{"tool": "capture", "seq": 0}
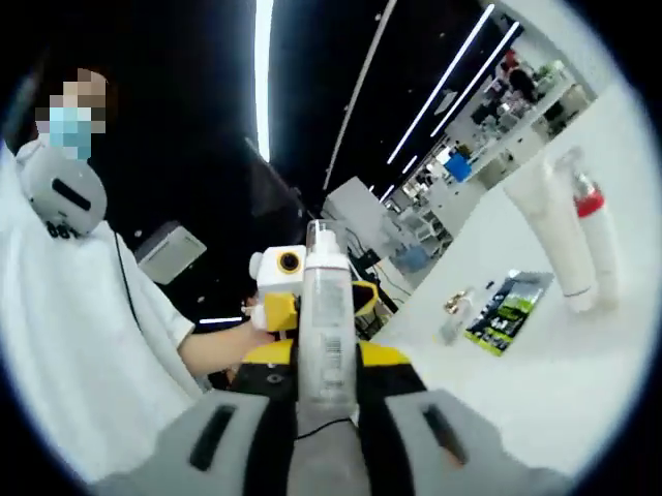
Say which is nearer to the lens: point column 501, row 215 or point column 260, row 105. Point column 501, row 215
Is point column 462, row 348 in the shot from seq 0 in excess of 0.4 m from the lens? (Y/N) N
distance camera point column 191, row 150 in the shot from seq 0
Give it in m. 1.83 m
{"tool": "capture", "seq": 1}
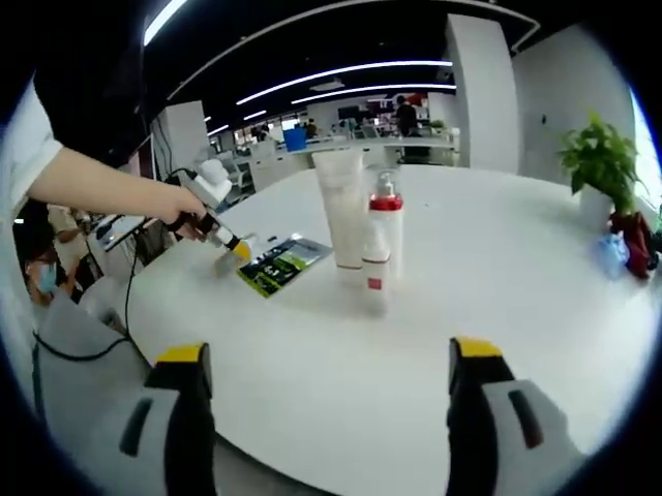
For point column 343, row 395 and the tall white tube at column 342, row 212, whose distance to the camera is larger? The tall white tube at column 342, row 212
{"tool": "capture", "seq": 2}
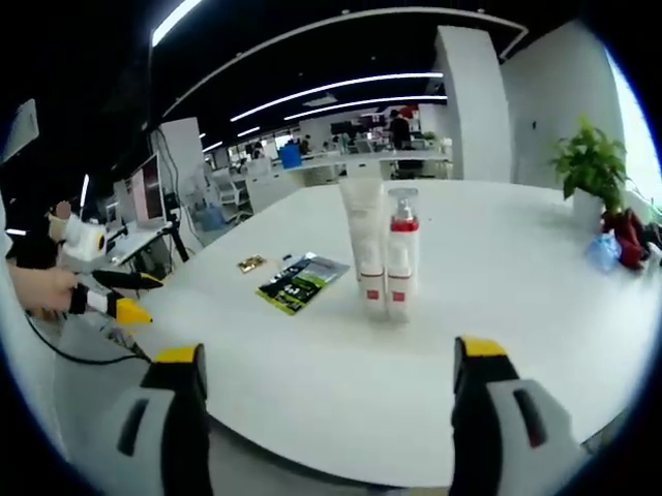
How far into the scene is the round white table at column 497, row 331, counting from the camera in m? 0.21 m
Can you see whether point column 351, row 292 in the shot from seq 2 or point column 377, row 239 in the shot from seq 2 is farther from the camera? Point column 351, row 292 in the shot from seq 2
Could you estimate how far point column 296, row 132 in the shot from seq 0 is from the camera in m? 2.74 m
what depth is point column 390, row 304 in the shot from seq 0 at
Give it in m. 0.88 m
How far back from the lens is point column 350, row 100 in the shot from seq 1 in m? 4.65 m
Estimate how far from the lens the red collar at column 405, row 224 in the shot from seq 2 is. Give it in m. 0.26 m
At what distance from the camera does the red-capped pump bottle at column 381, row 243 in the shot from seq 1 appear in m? 0.21 m
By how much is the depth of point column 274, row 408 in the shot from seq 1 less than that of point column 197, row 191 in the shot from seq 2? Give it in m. 3.41 m
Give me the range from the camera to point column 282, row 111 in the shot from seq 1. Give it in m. 4.77 m
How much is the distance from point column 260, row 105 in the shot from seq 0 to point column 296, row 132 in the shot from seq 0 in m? 1.17 m
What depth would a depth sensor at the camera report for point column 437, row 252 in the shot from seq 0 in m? 3.34 m
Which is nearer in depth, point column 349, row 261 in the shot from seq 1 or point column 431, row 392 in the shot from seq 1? Point column 431, row 392 in the shot from seq 1
